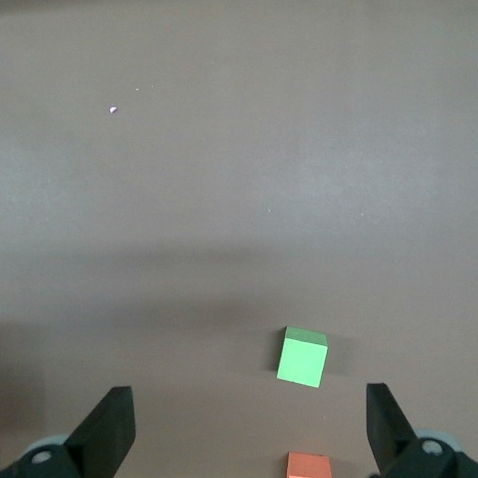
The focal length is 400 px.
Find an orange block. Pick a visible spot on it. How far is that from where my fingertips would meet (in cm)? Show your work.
Where the fingertips would meet: at (251, 389), depth: about 16.4 cm
Orange block: at (309, 471), depth: about 57.7 cm
Forward = object depth - fingertip depth = 57.7 - 16.4 = 41.3 cm
Right of the fingertips: about 5.9 cm
Down from the fingertips: about 27.2 cm
Total distance = sqrt(forward^2 + right^2 + down^2) = sqrt(41.3^2 + 5.9^2 + 27.2^2) = 49.8 cm
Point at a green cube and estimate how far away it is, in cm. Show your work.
Location: (305, 346)
Edges: (298, 382), (308, 331)
Apparent size = sqrt((308 - 298)^2 + (382 - 331)^2) = 52 px
Physical size: about 7.3 cm
Distance = focal length * physical size / apparent size = 400 * 7.3 / 52 = 56.2 cm
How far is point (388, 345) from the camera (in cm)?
59.7
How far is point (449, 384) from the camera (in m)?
0.601
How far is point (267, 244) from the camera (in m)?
0.587
